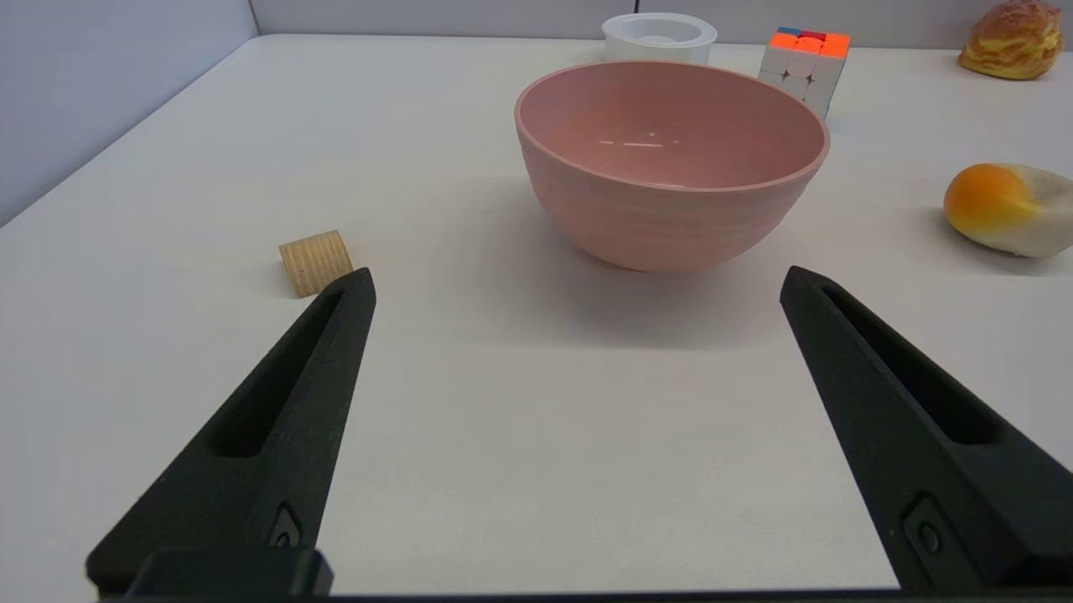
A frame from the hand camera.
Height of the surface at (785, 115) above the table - 66 mm
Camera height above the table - 178 mm
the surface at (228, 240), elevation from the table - 0 mm
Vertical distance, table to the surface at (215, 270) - 0 mm
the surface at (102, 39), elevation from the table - 57 mm
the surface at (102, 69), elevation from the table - 41 mm
